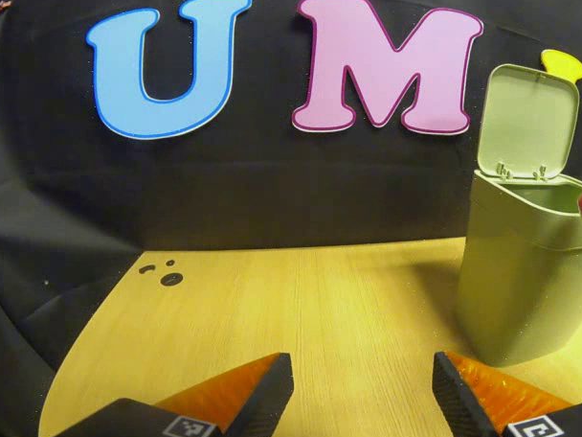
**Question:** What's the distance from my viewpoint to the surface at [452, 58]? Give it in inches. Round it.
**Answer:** From where the picture was taken, the surface at [452, 58] is about 17 inches away.

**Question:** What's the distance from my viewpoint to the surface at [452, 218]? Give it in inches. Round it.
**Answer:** From where the picture was taken, the surface at [452, 218] is about 25 inches away.

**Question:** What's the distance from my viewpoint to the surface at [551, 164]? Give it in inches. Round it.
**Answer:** From where the picture was taken, the surface at [551, 164] is about 14 inches away.

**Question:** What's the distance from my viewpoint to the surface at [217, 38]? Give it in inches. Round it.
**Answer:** From where the picture was taken, the surface at [217, 38] is about 17 inches away.

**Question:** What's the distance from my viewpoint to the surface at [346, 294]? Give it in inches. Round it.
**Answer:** From where the picture was taken, the surface at [346, 294] is about 22 inches away.

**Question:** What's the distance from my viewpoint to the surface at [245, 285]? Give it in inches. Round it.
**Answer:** From where the picture was taken, the surface at [245, 285] is about 25 inches away.

